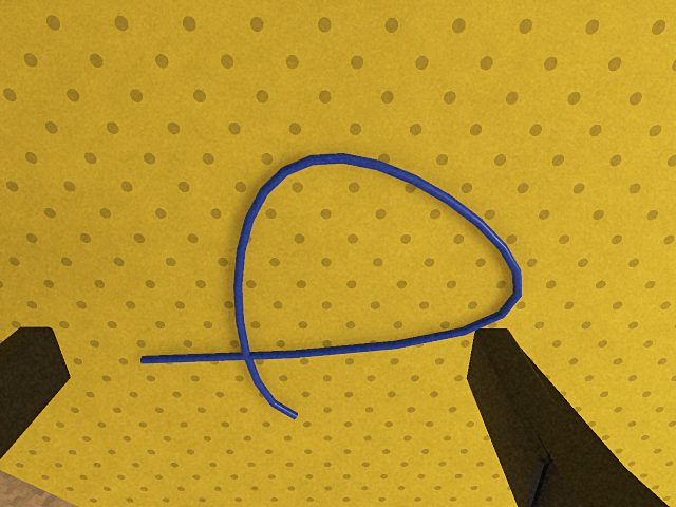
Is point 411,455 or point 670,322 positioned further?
point 411,455

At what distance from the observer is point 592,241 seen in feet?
0.539

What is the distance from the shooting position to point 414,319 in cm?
18.1

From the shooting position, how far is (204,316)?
0.590 ft

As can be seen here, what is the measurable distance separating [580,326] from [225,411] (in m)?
0.178

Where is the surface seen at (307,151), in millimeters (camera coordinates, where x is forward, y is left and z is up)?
(147, 11, 37)

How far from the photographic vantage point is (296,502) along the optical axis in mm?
242

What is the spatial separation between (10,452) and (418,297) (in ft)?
0.781

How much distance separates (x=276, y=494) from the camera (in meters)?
0.239

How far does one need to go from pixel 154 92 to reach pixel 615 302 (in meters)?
0.205

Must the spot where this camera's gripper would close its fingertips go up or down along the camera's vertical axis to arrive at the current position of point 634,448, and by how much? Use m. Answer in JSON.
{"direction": "down", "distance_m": 0.086}

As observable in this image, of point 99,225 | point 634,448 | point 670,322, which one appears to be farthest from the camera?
point 634,448

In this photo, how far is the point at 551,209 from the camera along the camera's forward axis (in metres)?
0.158

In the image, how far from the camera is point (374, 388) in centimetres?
20.0

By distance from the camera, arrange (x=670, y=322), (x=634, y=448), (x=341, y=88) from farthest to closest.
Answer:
1. (x=634, y=448)
2. (x=670, y=322)
3. (x=341, y=88)

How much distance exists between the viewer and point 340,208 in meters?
0.157

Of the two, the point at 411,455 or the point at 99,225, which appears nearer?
the point at 99,225

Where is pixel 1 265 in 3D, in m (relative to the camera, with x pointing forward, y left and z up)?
(0.167, 0.141, -0.005)

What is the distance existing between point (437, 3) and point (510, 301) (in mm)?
118

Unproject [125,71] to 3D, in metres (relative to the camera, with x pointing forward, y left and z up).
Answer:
(0.134, 0.071, 0.061)

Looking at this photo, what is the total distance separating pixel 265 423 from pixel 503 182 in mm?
165

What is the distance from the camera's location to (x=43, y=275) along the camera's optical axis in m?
0.170

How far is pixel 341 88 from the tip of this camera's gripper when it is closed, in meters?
0.094

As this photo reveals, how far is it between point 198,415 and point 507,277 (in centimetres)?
16.7

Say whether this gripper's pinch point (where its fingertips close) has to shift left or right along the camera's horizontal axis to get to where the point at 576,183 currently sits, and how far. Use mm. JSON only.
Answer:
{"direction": "right", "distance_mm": 107}

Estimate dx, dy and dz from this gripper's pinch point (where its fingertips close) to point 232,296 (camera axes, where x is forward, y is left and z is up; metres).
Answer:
(0.088, 0.030, 0.003)
